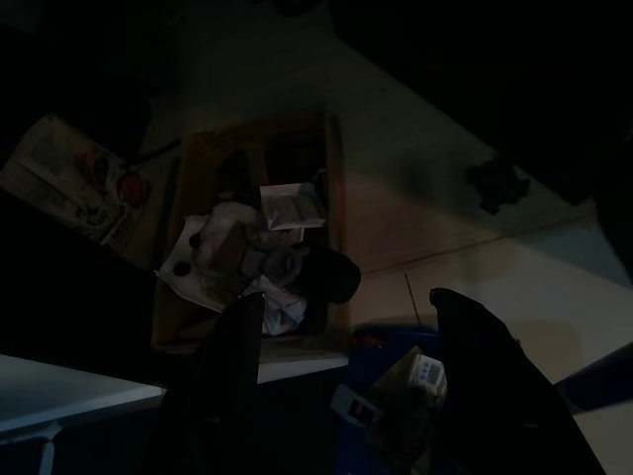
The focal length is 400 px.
Checking the point at (88, 177) against the point at (295, 202), the farther from the camera turns out to be the point at (88, 177).
The point at (444, 218) sits 745 mm from the camera.
Comparing how far the point at (521, 211) and the point at (344, 135) are from the camera, the nearer is the point at (521, 211).
In camera coordinates, the point at (130, 209) has a depth of 919 mm.
The camera's distance to the point at (393, 191) comes out to 804 mm.
